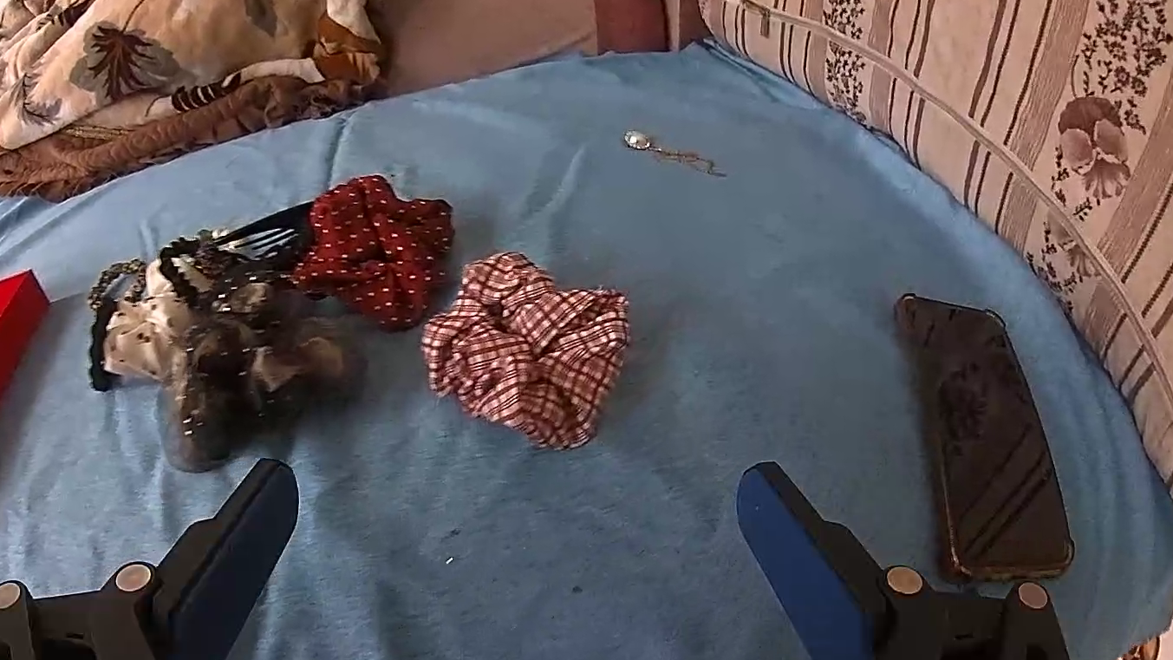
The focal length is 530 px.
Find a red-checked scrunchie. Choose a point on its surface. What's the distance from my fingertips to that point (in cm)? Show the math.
Where the fingertips would meet: pixel (523, 455), depth ≈ 12.9 cm
Red-checked scrunchie: pixel (528, 349), depth ≈ 20.9 cm
Ahead = object depth - fingertip depth = 20.9 - 12.9 = 8.0 cm
Right of the fingertips ≈ 0.3 cm
Down from the fingertips ≈ -2.1 cm
Total distance = sqrt(ahead^2 + right^2 + down^2) = sqrt(8.0^2 + 0.3^2 + (-2.1)^2) = 8.3 cm
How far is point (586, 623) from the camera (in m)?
0.15
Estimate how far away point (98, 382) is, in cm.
22.7
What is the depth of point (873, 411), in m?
0.20
